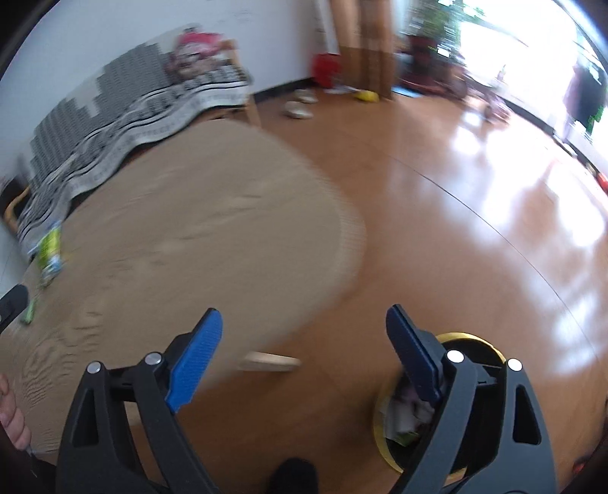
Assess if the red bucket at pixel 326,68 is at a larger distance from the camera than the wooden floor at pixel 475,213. Yes
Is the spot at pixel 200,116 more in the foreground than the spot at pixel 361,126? Yes
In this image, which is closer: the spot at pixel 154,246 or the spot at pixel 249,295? The spot at pixel 249,295
